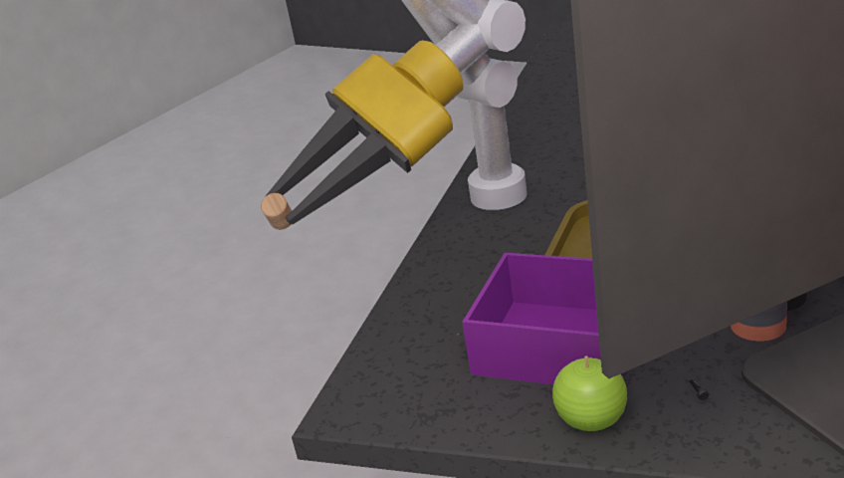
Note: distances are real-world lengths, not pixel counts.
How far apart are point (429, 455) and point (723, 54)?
1.351ft

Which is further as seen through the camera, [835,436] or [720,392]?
[720,392]

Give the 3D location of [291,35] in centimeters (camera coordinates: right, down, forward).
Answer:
(-66.8, -103.9, 504.0)

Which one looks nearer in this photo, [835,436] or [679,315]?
[679,315]

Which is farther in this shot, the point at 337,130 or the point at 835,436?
the point at 337,130

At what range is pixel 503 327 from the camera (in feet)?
2.824

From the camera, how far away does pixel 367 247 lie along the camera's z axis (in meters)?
3.072

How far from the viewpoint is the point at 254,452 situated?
90.37 inches

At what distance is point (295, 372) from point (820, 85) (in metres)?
2.046

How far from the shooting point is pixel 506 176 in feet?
3.825

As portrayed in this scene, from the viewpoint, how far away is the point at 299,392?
247.0cm

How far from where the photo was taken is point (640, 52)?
56.8 centimetres

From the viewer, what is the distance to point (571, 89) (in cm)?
147.3

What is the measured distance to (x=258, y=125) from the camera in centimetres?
414.0

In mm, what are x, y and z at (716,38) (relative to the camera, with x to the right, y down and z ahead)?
(175, -119, 587)

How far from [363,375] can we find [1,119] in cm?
335.3

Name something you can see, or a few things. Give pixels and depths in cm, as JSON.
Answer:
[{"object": "cylinder", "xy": [276, 210], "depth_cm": 96.8}]

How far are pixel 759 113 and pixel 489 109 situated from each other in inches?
20.42
